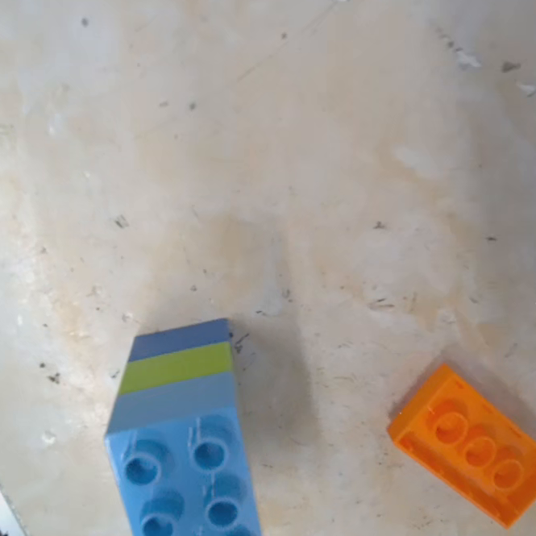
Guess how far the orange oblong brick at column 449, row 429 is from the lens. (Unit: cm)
20.0 cm
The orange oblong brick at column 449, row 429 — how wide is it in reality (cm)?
3.2 cm
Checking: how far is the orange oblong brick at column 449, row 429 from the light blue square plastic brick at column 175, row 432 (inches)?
4.3 in
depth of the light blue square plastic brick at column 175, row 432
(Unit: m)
0.133 m
